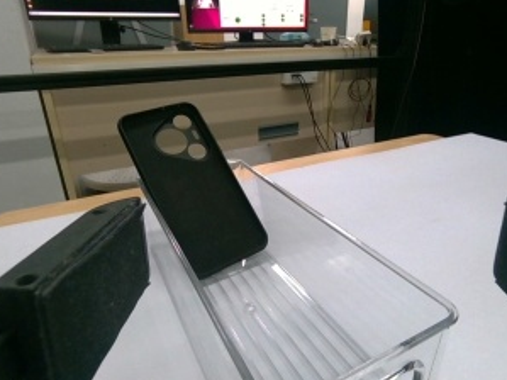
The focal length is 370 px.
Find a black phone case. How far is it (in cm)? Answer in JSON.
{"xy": [194, 190], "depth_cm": 33.0}
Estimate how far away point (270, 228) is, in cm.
32.7
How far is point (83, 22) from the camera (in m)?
1.816
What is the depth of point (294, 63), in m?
1.271
